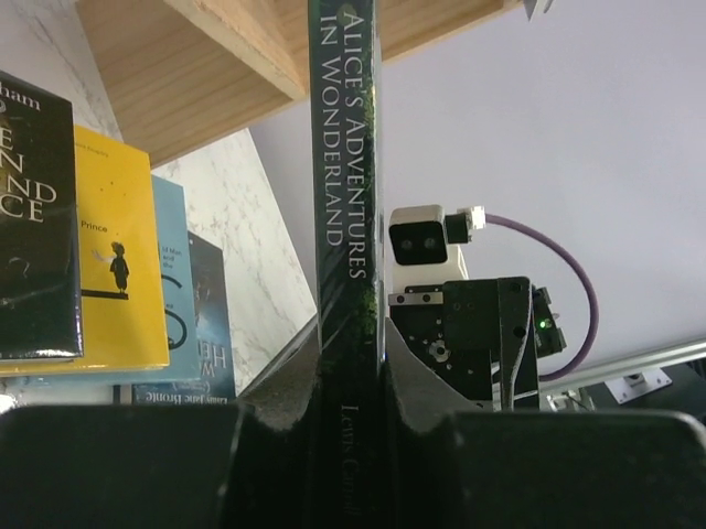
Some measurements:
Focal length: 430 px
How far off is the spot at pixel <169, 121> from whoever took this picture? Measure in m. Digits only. 0.46
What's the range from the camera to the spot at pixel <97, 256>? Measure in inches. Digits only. 14
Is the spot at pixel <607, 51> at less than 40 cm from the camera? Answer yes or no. no
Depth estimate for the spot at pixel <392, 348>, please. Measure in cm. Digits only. 11
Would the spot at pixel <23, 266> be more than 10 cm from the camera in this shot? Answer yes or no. yes
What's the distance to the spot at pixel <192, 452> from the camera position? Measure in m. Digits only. 0.04
